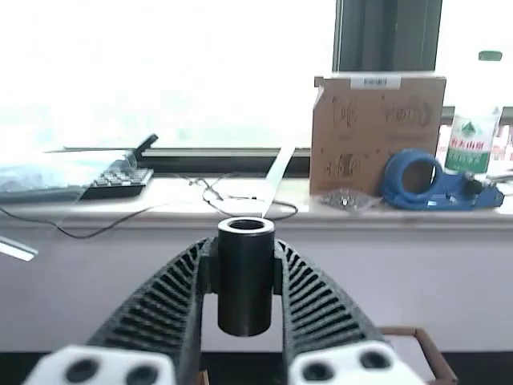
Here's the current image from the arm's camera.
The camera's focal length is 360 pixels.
If the robot picked up the black sleeve at 245,280 and carried it to the keyboard at 115,180, would that object end up farther from the camera or closer to it than where it started?
farther
Which way along the image's horizontal axis does the carton at 377,132 need to go to meet the keyboard at 115,180? Reply with left or right.
left
Considering the gripper fingers open to 1.5 inches, is the black sleeve at 245,280 too wide to fit between them? (yes/no)
No.
Considering only the image's vertical axis, to reach the keyboard at 115,180, which way does the black sleeve at 245,280 need to move?
up
For the black sleeve at 245,280 to reach the carton at 377,132, which depth direction relative to the camera is needed: farther or closer?
farther
Left or right: which way does the black sleeve at 245,280 travel to reach the keyboard at 115,180 in this shot?
left
